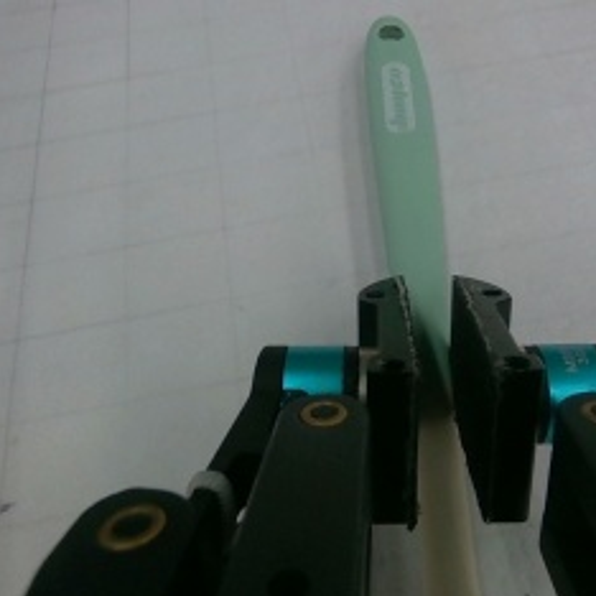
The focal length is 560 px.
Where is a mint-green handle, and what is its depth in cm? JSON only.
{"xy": [411, 166], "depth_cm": 13.1}
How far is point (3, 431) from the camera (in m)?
0.11
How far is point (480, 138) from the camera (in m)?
0.14
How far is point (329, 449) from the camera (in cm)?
6.1
